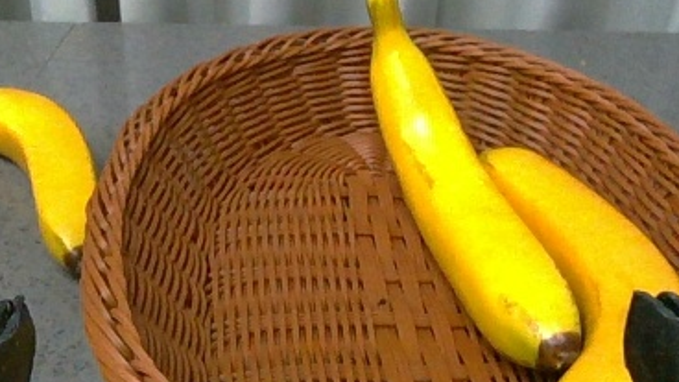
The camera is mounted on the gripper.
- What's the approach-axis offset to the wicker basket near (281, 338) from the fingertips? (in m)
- ~0.144 metres
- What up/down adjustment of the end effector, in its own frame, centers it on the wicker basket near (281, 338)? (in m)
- down 0.147 metres
